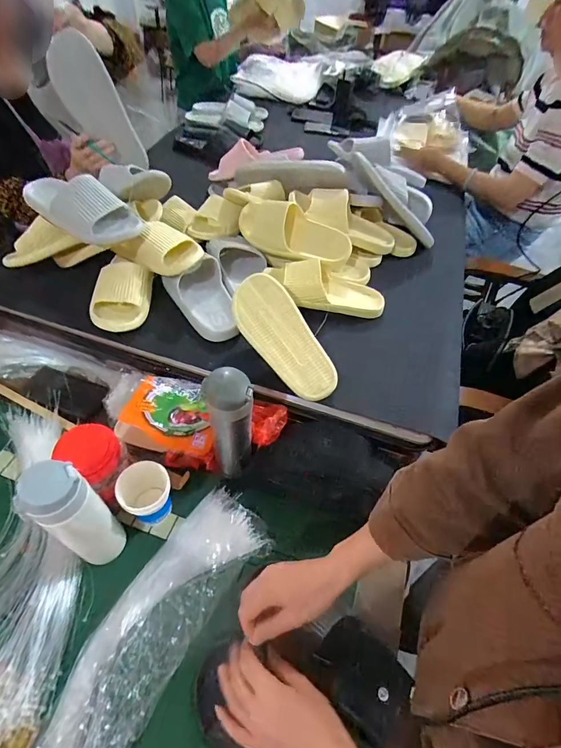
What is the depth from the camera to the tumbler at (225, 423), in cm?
57.2
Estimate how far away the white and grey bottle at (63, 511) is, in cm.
48.9
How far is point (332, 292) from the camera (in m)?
0.75
